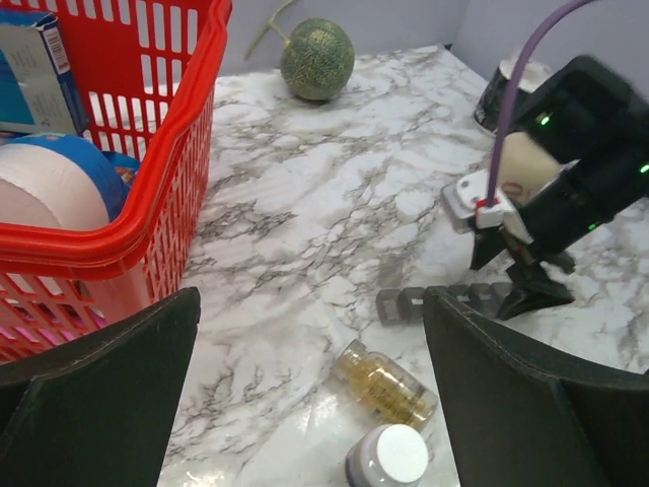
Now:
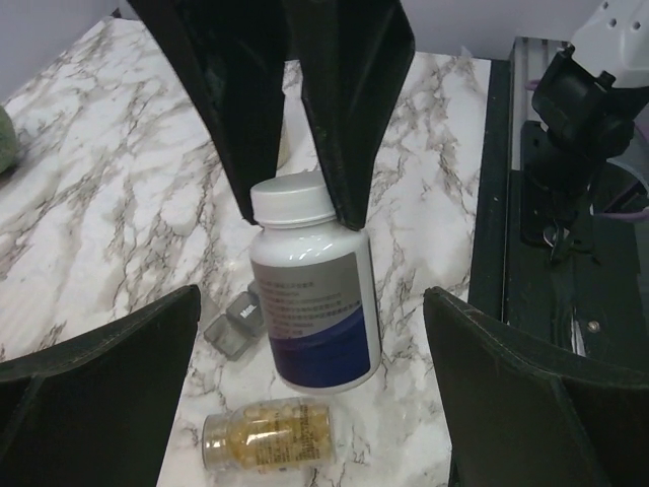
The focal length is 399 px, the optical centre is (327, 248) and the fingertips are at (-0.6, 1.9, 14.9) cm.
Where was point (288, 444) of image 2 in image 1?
[398, 398]
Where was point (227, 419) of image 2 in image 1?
[365, 353]
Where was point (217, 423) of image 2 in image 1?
[358, 348]
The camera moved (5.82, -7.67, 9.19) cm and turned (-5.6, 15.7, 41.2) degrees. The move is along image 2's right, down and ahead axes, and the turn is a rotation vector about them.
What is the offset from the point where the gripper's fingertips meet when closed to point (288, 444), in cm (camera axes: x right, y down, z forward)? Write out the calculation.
Match in image 1: (398, 398)
Lens distortion: small
Without the rotation = (398, 398) rotated by (5.6, -15.7, -41.2) degrees = (359, 311)
Parallax in y = 311 - 444 = -133 px
Pixels from centre = 311 - 248 = 63 px
Depth = (focal length * move down - pixels from centre * move ahead) / parallax = (399 * (-7.67) - 63 * 9.19) / (-133) = (-3060.33 - 578.97) / (-133) = -3639.3 / (-133) = 27.4 cm
Right of the camera = (x - centre x) * depth / focal length = (288 - 327) * 27.4 / 399 = -2.7 cm
Down from the camera = (y - centre y) * depth / focal length = (444 - 248) * 27.4 / 399 = 13.5 cm
Offset = (right, down, depth) - fingertips = (-2.7, 13.5, 27.4) - (-0.6, 1.9, 14.9) = (-2.1, 11.6, 12.5) cm
If I closed now, would that point be between the fingertips? no
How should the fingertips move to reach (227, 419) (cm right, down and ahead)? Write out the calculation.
Match in image 1: (365, 353)
Lens distortion: small
Without the rotation = (365, 353) rotated by (5.6, -15.7, -41.2) degrees = (310, 302)
Parallax in y = 302 - 419 = -117 px
Pixels from centre = 302 - 248 = 54 px
Depth = (focal length * move down - pixels from centre * move ahead) / parallax = (399 * (-7.67) - 54 * 9.19) / (-117) = (-3060.33 - 496.26) / (-117) = -3556.59 / (-117) = 30.4 cm
Right of the camera ≈ -7.7 cm
Down from the camera ≈ 13.2 cm
Offset = (right, down, depth) - fingertips = (-7.7, 13.2, 30.4) - (-0.6, 1.9, 14.9) = (-7.1, 11.3, 15.5) cm
If I closed now, would that point be between the fingertips? no
